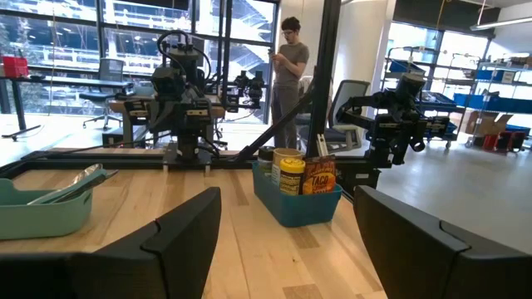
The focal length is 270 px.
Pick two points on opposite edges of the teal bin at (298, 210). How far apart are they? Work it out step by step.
True size ≈ 17.8 cm
Opposite edges: (254, 190), (334, 212)
Size in pixels = √((334 - 254)² + (212 - 190)²) = 83 px
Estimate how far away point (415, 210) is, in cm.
8.3
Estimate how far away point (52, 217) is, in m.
0.381
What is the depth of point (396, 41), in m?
4.634
